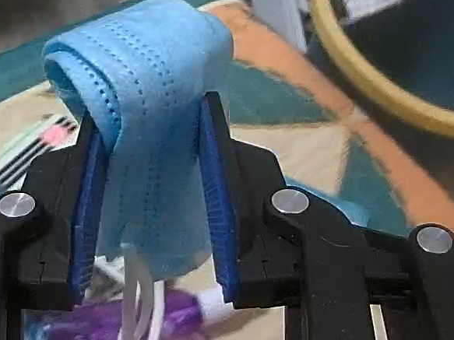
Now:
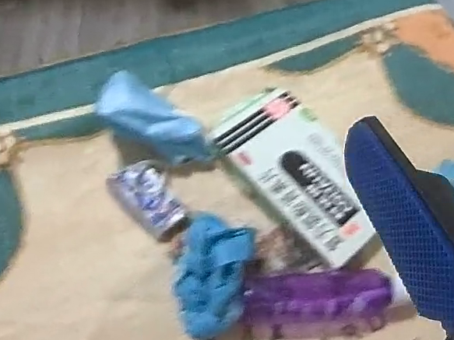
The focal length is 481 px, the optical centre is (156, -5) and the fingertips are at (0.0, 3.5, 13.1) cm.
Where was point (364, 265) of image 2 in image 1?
[169, 286]
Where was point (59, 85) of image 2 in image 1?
out of view
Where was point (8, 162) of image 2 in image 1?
out of view
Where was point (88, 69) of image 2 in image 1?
out of view
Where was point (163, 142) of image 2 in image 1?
out of view
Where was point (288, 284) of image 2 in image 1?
[92, 314]
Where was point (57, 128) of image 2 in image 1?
out of view
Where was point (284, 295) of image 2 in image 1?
[88, 325]
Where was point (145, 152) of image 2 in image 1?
out of view
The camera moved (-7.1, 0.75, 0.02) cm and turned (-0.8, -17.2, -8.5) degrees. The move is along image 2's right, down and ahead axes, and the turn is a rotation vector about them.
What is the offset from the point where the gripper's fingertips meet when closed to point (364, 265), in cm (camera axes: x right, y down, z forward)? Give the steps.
In image 1: (169, 286)
Lens distortion: too large to triangulate
Depth ≈ 24.8 cm
Right of the camera ≈ 13.1 cm
Down from the camera ≈ 17.1 cm
From the fingertips = (right, down, depth) - fingertips = (13.1, 17.1, 24.8) - (0.0, 3.5, 13.1) = (13.1, 13.6, 11.7) cm
Between the fingers? no
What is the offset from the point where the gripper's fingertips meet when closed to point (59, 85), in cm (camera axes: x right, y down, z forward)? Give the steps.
In image 1: out of view, so can't triangulate
Depth ≈ 36.1 cm
Right of the camera ≈ -7.5 cm
Down from the camera ≈ 7.0 cm
From the fingertips = (right, down, depth) - fingertips = (-7.5, 7.0, 36.1) - (0.0, 3.5, 13.1) = (-7.5, 3.5, 23.0) cm
Between the fingers? no
